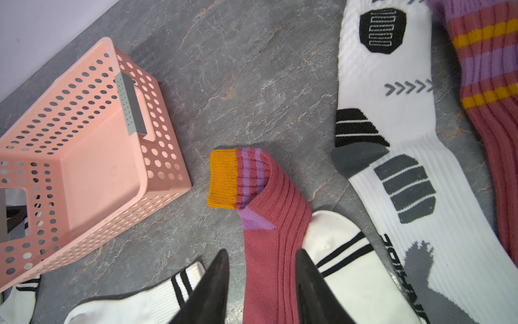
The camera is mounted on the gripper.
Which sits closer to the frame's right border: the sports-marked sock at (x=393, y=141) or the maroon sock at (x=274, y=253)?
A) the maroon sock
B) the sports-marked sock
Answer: B
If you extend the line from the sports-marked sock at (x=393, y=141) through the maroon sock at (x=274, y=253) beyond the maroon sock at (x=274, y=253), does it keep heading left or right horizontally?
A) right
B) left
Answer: B
